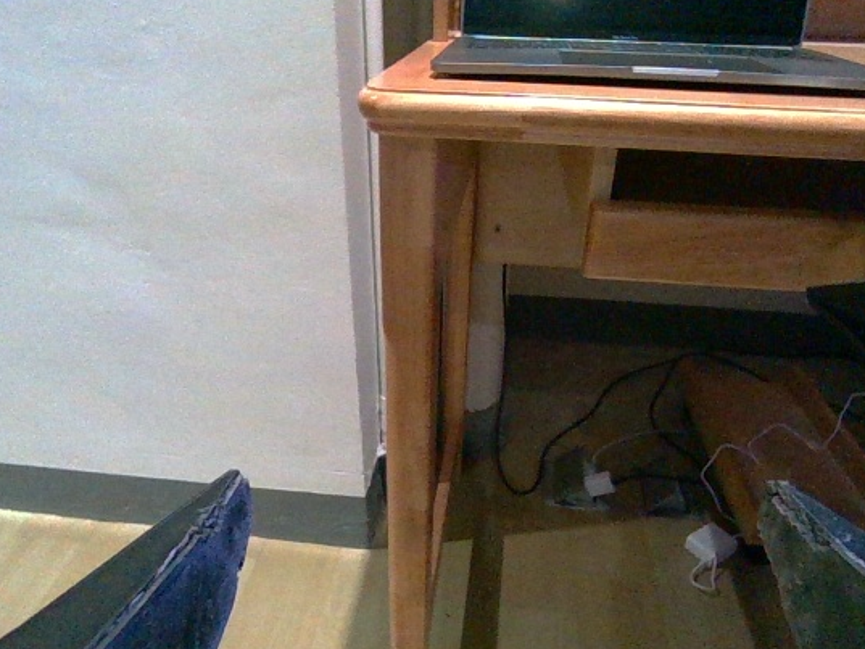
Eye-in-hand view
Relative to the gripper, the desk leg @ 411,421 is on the left.
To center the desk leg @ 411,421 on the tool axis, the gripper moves 0.04m to the left and 0.23m down.
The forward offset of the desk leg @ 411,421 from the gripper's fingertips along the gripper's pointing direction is 0.35m.
